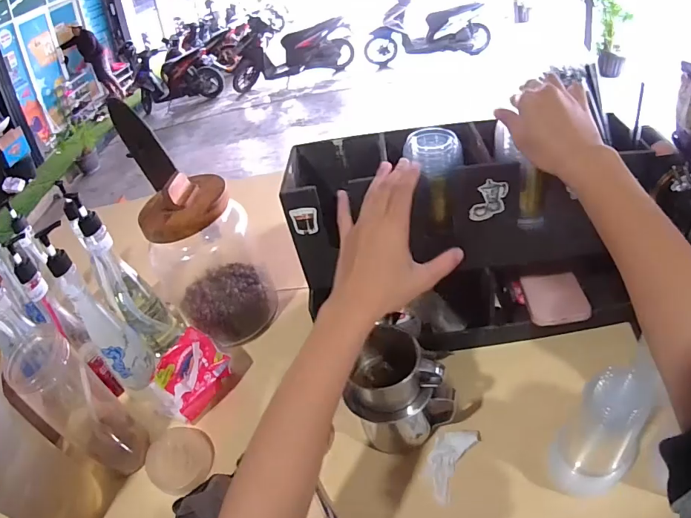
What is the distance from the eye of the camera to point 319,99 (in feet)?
16.534

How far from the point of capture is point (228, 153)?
431.0 cm

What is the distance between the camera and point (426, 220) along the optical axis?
1.600ft

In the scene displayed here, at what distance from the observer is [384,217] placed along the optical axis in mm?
393

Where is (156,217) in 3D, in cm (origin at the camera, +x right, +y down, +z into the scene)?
(-23.0, -5.1, 51.8)

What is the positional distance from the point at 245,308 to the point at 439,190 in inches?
12.02

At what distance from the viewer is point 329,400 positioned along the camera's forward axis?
1.081 ft

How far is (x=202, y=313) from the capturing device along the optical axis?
60.2 centimetres

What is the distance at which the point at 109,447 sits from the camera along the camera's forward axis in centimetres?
50.8

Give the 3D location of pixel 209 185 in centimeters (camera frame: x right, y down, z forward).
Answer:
(-17.5, -9.3, 56.0)

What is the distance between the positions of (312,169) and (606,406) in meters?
0.407

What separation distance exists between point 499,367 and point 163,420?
1.473 feet

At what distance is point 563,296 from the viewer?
0.526 m

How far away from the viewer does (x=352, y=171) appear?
0.546 m

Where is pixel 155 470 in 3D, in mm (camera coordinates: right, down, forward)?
(-248, 260, 496)
